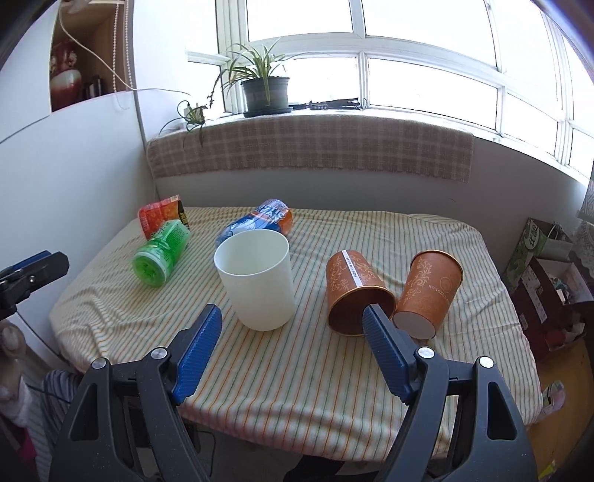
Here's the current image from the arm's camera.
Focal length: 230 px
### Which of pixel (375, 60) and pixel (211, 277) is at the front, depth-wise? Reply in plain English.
Pretty sure it's pixel (211, 277).

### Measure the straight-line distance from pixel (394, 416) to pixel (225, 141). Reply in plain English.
Approximately 62.0 cm.

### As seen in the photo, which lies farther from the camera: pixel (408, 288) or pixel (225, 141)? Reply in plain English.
Pixel (225, 141) is the more distant one.

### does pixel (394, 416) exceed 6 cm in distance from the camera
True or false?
True

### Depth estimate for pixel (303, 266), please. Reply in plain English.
That's 32.8 cm.

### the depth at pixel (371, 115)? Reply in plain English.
It's roughly 42.0 cm from the lens.

